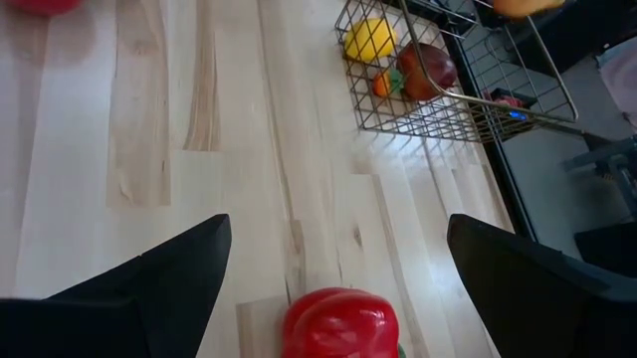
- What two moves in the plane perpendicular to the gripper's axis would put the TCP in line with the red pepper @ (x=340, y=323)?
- right by 5 mm / down by 110 mm
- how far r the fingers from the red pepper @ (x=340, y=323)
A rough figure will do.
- roughly 130 mm
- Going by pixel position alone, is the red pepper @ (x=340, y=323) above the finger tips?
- no
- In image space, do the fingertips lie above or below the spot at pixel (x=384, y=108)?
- below
